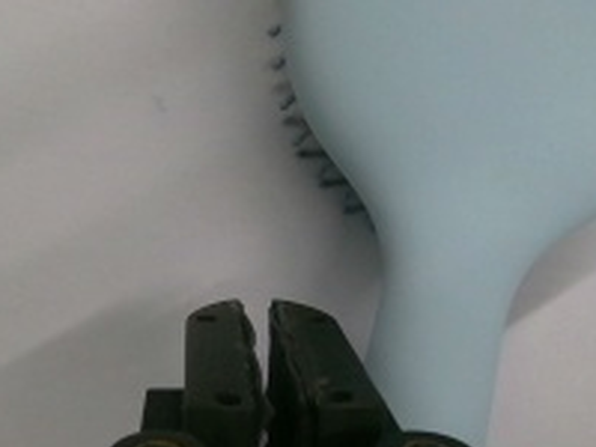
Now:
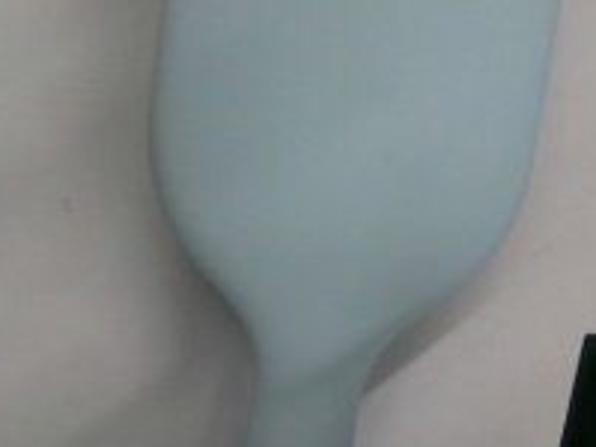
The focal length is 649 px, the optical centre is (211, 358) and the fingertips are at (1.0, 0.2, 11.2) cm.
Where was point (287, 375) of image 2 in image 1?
[435, 267]
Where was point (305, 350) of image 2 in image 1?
[458, 242]
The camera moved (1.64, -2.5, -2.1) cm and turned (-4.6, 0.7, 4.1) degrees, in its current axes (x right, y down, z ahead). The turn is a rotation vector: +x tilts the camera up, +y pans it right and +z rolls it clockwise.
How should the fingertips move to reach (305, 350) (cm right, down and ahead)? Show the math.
Match in image 1: (458, 242)
Lens distortion: small
Without the rotation = (458, 242) rotated by (4.6, -0.7, -4.1) degrees = (443, 171)
Parallax in y = 171 - 350 = -179 px
Pixels from centre = 171 - 358 = -187 px
Depth = (focal length * move down - pixels from centre * move ahead) / parallax = (649 * (-2.5) - (-187) * (-2.1)) / (-179) = (-1622.5 - 392.7) / (-179) = -2015.2 / (-179) = 11.3 cm
Right of the camera = (x - centre x) * depth / focal length = (305 - 211) * 11.3 / 649 = 1.6 cm
Down from the camera = (y - centre y) * depth / focal length = (350 - 358) * 11.3 / 649 = -0.1 cm
Offset = (right, down, depth) - fingertips = (1.6, -0.1, 11.3) - (1.0, 0.2, 11.2) = (0.6, -0.3, 0.1) cm
Would the fingertips close on that exact spot? yes
